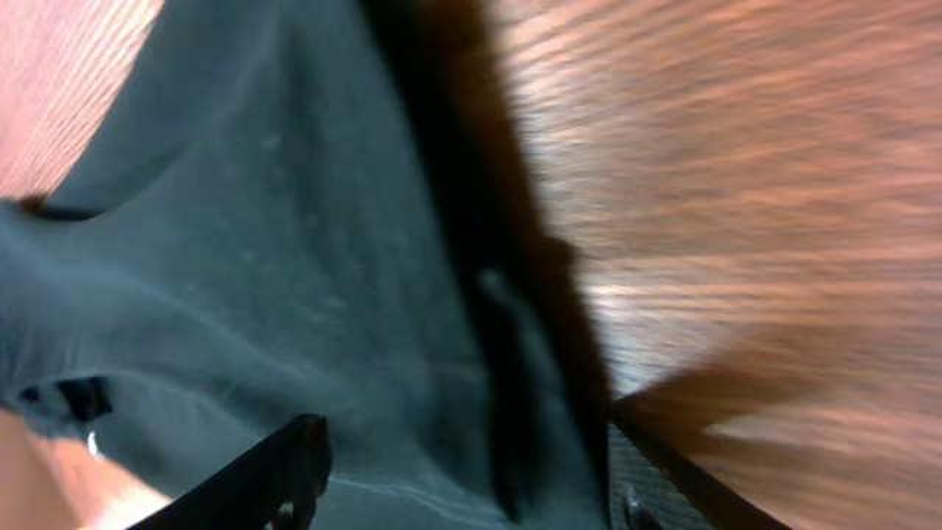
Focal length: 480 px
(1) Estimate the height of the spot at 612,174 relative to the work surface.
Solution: Its height is 0.0 in.
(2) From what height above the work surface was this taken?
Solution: It's 3.0 in up.
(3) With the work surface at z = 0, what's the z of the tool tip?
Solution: The tips are 0.7 in up.
